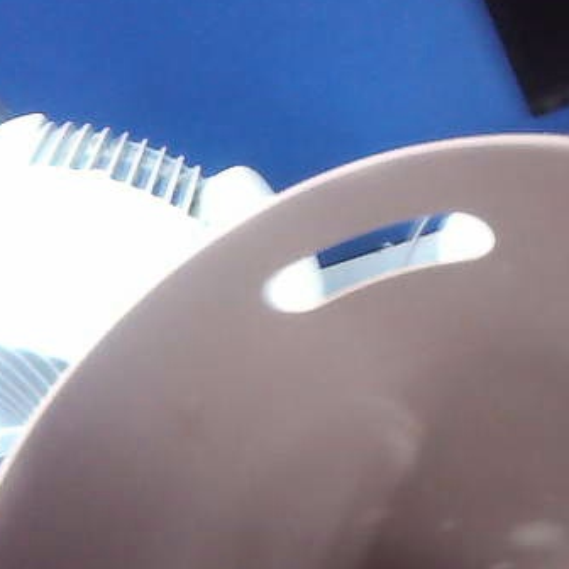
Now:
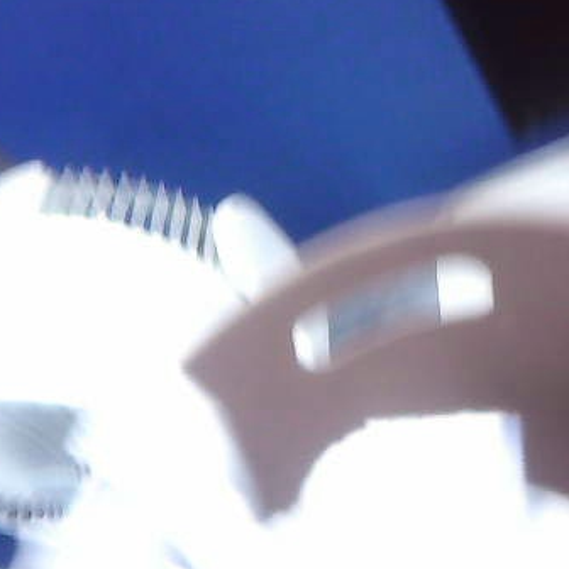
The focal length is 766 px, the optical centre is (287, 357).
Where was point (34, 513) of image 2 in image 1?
out of view
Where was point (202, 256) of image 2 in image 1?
[192, 216]
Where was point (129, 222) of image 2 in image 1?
[123, 181]
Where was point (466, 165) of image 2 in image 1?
hidden
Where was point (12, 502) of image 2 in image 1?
out of view
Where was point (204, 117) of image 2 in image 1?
[209, 88]
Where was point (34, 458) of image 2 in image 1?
[2, 410]
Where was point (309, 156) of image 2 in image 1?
[312, 138]
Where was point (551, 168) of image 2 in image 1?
hidden
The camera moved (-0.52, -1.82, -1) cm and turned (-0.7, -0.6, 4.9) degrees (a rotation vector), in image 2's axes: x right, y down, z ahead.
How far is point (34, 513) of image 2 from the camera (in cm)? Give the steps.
Match in image 1: out of view, so can't triangulate
Depth: about 44.0 cm
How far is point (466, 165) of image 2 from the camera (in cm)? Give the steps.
Match in image 1: hidden, so can't triangulate
Depth: about 55.5 cm
